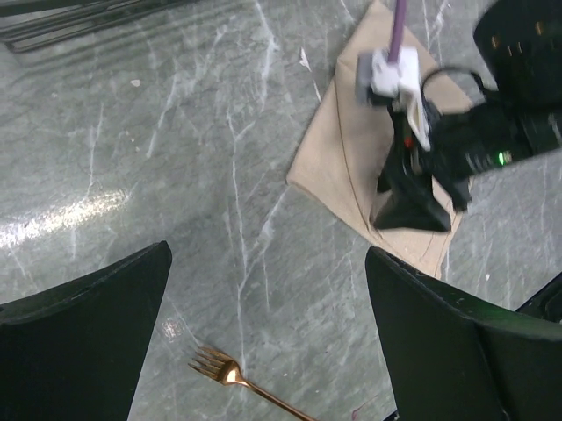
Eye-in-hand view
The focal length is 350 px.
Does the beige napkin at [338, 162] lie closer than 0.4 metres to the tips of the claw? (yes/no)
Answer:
yes
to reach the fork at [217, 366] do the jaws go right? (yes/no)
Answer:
no
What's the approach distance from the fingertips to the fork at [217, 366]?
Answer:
10 millimetres
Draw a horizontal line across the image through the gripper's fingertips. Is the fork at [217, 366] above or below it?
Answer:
below
